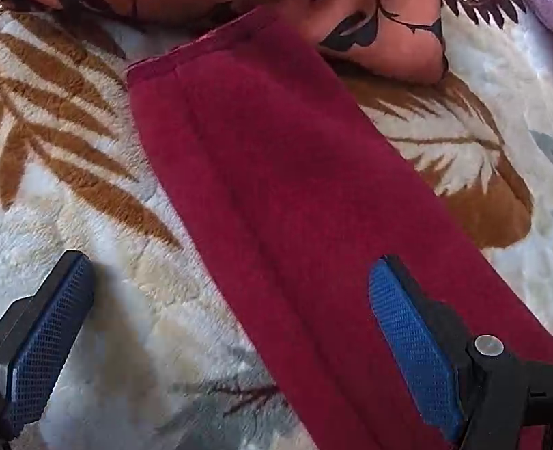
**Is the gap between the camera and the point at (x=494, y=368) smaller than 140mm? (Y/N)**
Y.

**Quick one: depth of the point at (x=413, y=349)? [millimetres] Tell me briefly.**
93mm.

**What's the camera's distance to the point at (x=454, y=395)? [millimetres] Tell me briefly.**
Roughly 73mm from the viewpoint.

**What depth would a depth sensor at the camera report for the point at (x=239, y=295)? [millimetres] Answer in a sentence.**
I'd estimate 127mm.

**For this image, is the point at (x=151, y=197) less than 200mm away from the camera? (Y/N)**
Y.

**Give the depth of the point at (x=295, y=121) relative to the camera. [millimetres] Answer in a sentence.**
That's 148mm.

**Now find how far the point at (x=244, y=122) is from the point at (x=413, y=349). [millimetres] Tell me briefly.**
Straight line: 90mm.

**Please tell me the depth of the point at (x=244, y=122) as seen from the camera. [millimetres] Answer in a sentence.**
It's roughly 139mm from the lens.

